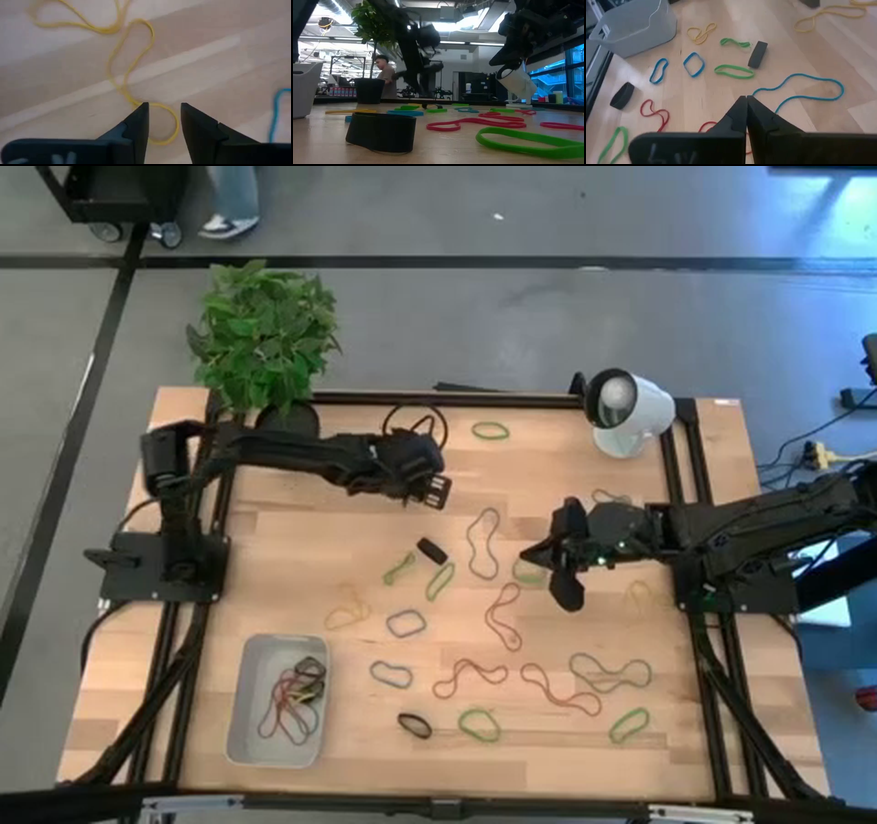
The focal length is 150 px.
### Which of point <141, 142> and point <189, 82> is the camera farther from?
Point <189, 82>, by depth.

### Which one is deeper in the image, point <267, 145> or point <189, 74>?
That would be point <189, 74>.

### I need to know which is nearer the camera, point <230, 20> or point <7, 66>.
Closer: point <7, 66>

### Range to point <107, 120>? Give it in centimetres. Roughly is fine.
Looks like 14 centimeters.

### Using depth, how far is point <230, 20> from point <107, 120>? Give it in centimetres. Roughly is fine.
Approximately 17 centimeters.

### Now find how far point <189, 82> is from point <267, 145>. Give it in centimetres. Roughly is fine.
They're about 12 centimeters apart.

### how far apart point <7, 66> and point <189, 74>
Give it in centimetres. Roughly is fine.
Close to 18 centimeters.

